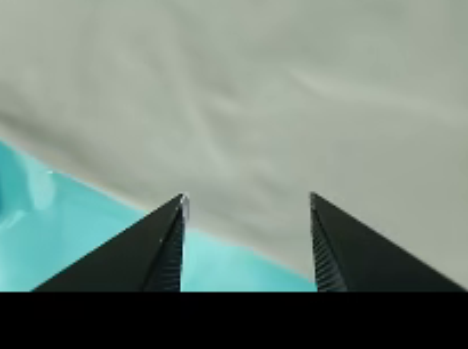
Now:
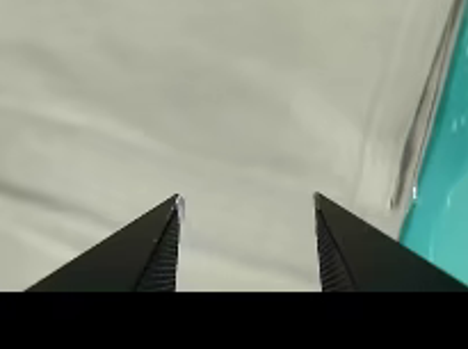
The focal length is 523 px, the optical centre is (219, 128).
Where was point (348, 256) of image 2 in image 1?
on the gripper
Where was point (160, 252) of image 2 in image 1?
on the gripper
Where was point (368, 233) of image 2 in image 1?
on the gripper
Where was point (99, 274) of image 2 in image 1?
on the gripper
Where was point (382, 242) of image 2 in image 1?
on the gripper
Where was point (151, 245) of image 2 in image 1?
on the gripper
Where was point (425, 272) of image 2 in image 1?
on the gripper
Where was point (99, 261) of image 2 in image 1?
on the gripper
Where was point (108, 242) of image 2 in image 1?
on the gripper
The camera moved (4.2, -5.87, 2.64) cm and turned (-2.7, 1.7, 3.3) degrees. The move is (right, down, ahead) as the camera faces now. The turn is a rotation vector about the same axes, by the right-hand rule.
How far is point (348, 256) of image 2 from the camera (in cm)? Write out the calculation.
In image 1: it moves with the camera, so can't triangulate
Depth by eye ≈ 12.6 cm
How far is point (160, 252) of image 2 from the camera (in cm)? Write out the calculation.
In image 1: it moves with the camera, so can't triangulate
Depth by eye ≈ 14.0 cm
